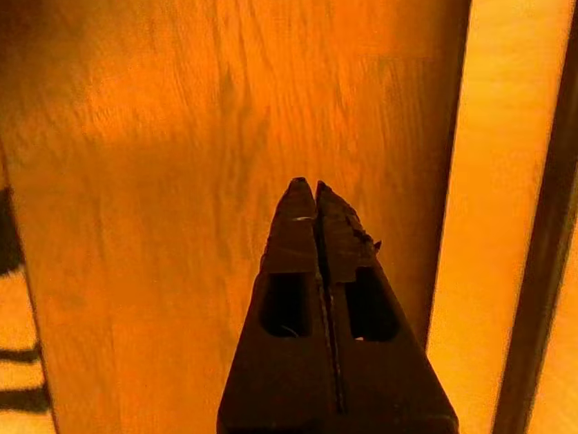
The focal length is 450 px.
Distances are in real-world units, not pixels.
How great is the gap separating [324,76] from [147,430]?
50.5cm

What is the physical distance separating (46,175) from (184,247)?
0.167 m

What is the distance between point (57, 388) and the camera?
53.3 centimetres

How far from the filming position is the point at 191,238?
20.53 inches

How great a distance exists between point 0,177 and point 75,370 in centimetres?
24.8

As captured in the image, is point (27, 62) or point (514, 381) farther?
point (27, 62)

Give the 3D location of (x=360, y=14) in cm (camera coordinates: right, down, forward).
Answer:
(7.9, -22.5, 49.9)

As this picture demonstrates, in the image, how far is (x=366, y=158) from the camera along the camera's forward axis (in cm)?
54.4

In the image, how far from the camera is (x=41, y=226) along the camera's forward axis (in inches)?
18.72

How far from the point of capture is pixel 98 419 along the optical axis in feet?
1.831

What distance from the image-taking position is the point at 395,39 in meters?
0.514

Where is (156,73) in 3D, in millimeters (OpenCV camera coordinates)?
(-140, -150, 462)

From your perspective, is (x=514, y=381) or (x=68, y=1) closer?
(x=514, y=381)

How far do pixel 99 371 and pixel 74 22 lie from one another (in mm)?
401

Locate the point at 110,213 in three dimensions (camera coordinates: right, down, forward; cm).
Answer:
(-20.1, -0.4, 49.1)

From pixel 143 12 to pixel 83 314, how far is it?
34.4 centimetres

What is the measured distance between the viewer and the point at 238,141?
1.647 ft

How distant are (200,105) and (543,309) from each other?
370mm

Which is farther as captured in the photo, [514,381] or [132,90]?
[132,90]

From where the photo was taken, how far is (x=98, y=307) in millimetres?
518

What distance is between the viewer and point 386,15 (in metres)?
0.505
